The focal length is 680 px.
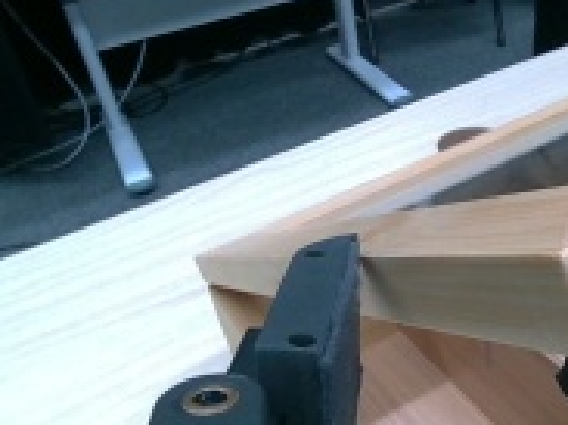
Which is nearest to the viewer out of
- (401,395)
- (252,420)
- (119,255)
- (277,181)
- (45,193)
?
(252,420)

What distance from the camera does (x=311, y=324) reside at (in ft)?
0.267

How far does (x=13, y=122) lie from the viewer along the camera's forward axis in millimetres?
1999

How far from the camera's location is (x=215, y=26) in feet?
8.559

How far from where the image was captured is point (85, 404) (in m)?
0.345

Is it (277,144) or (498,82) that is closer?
(498,82)

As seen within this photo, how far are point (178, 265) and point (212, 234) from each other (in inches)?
1.31

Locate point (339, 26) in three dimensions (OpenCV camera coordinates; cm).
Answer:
(19.0, -60.3, 224.0)

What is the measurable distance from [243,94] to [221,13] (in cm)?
26.3

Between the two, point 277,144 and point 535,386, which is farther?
point 277,144

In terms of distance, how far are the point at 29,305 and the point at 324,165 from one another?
21.1cm

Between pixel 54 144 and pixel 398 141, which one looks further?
pixel 54 144

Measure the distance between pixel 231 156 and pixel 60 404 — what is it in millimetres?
1645

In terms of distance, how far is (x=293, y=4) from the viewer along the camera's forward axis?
105.82 inches

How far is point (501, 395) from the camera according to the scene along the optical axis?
262 mm

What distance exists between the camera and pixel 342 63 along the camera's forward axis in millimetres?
2341

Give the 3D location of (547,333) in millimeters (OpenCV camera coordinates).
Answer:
(32, 15, 77)

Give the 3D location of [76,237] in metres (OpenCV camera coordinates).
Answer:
(-0.134, 0.018, 0.479)

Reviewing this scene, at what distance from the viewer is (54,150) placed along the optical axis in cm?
219.7

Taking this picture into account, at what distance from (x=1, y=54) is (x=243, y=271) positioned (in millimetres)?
1809

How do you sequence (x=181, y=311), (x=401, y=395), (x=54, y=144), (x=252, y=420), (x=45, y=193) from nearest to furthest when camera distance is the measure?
(x=252, y=420)
(x=401, y=395)
(x=181, y=311)
(x=45, y=193)
(x=54, y=144)

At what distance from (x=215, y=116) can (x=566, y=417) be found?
2050 millimetres

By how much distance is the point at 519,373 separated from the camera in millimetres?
240
